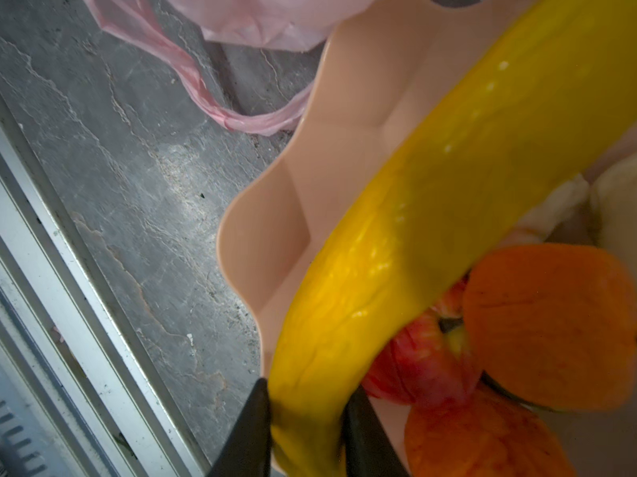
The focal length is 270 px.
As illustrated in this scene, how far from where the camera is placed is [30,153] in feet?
0.545

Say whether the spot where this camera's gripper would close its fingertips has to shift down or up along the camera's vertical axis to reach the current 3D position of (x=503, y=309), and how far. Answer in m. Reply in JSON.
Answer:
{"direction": "up", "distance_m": 0.028}

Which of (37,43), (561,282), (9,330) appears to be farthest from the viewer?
(9,330)

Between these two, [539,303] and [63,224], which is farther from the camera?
[63,224]

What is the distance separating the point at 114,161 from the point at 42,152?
0.154 feet

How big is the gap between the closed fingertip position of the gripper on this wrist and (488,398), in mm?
81

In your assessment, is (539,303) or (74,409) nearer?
(539,303)

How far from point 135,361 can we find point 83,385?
45mm

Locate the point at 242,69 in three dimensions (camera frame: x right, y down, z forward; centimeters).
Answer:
(-4.7, -9.6, 16.1)

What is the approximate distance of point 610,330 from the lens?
8.1 centimetres

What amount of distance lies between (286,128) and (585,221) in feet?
0.502

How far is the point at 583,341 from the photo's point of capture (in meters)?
0.082

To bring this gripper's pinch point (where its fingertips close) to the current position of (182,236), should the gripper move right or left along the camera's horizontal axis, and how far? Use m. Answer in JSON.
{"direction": "left", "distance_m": 0.086}

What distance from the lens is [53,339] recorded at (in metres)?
0.185

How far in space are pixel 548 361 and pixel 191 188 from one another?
188mm

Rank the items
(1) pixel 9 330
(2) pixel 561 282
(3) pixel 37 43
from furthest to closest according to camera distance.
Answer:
(1) pixel 9 330 > (3) pixel 37 43 > (2) pixel 561 282

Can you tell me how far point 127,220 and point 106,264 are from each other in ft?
0.109

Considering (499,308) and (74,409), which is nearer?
(499,308)

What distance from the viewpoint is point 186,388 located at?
0.193 m

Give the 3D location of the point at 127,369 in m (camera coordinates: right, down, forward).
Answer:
(-0.139, 0.089, 0.190)

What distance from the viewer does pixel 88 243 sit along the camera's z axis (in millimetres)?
175

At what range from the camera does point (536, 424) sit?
113mm

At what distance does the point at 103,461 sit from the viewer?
0.660 feet

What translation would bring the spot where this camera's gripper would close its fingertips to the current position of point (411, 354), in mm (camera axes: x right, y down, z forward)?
(40, -8, 13)

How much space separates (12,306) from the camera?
18.0 centimetres

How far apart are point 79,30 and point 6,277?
0.161 metres

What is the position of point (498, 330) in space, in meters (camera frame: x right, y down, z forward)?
(0.060, 0.029, 0.091)
